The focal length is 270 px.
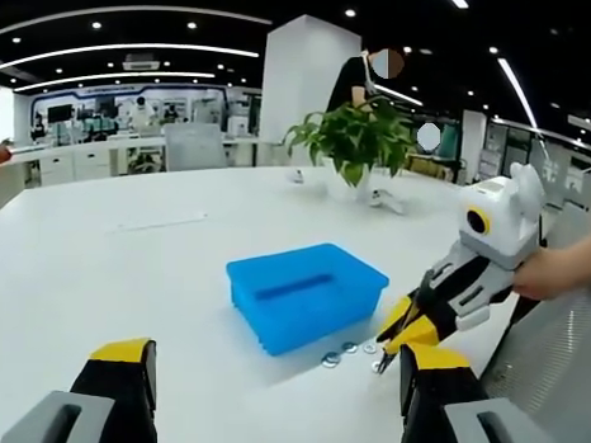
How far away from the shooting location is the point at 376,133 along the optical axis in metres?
0.69

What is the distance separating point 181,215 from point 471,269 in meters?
0.57

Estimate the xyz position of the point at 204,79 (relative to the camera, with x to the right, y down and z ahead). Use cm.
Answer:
(-172.8, -275.1, 444.2)

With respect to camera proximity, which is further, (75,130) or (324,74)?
(75,130)

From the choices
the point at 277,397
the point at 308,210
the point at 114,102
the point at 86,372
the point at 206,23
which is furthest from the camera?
the point at 114,102

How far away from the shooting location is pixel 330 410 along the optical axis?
0.19 metres

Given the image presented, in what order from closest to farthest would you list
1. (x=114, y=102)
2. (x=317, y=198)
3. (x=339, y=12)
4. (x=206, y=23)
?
(x=317, y=198) → (x=339, y=12) → (x=206, y=23) → (x=114, y=102)

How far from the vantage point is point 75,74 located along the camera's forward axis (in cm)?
328.8

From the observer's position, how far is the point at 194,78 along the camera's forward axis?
437.3cm

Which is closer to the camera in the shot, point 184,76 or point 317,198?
point 317,198

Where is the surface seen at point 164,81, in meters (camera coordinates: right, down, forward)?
(-2.485, -2.672, 4.169)

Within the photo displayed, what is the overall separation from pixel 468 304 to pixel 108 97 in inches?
223.02

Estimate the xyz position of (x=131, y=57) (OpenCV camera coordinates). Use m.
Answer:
(-3.094, -3.125, 3.681)

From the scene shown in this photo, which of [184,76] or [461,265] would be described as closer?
[461,265]

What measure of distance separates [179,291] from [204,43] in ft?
15.94

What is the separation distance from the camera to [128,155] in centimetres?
363.1

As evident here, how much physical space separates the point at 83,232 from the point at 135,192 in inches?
12.60

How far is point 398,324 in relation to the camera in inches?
8.48

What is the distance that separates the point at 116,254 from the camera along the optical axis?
1.257 feet

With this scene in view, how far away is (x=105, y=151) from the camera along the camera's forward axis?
1.95 meters

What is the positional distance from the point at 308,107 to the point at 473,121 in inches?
153.36

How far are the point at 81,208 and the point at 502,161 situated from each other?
592.4 cm

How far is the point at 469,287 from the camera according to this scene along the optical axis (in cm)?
19.4
